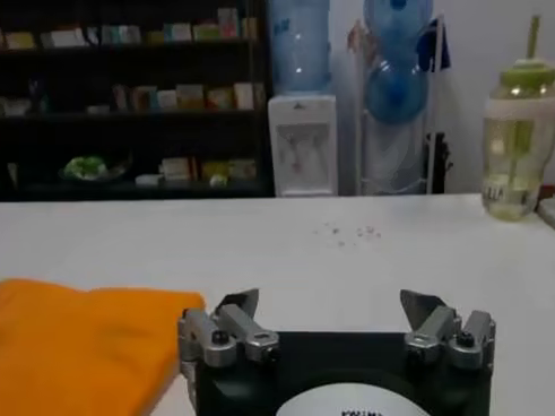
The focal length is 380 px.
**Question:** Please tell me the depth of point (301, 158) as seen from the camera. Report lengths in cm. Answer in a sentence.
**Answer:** Point (301, 158) sits about 170 centimetres away.

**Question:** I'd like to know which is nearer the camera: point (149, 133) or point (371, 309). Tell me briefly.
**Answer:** Point (371, 309), it seems.

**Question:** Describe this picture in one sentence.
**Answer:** A robot gripper faces a white table with an orange cloth on the left and a clear bottle on the right, with dark shelves and a water dispenser behind.

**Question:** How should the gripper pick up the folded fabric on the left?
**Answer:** Pinch an edge gently and lift slowly.

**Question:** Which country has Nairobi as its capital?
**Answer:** Kenya

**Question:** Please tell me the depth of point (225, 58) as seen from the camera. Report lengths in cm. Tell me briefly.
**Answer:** Around 193 centimetres.

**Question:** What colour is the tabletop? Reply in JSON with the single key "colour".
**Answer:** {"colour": "white"}

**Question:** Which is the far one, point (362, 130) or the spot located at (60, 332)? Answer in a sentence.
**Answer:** Point (362, 130) is the more distant one.

